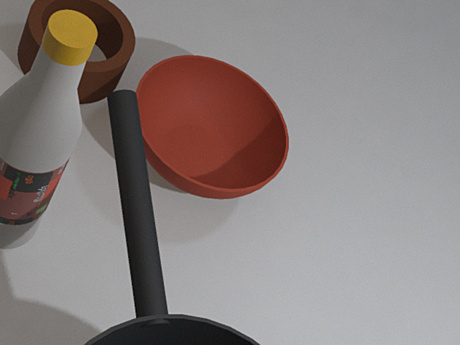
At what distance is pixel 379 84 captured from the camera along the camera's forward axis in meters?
0.956

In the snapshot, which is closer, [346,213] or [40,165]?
[40,165]

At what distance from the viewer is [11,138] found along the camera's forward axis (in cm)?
54.7

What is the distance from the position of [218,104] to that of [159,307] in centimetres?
30.5

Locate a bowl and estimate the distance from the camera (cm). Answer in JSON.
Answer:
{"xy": [210, 127], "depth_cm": 80.8}

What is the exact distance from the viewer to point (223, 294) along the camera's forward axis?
0.716 m

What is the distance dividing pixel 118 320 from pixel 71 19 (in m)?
0.266

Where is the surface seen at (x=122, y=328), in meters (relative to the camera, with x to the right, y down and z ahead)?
(-0.070, 0.101, 0.535)

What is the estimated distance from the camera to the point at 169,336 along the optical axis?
0.577m

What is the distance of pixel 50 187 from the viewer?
602 mm

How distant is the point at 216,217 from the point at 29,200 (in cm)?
20.8

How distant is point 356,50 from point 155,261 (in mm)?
498

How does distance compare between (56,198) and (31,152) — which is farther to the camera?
(56,198)

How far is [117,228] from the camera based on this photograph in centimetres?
71.0

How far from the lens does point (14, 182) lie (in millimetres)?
579

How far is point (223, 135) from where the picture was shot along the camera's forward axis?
809mm

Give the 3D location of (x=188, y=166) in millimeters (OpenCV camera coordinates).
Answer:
(-39, -6, 772)

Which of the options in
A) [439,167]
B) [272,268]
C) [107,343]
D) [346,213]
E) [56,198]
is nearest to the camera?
[107,343]
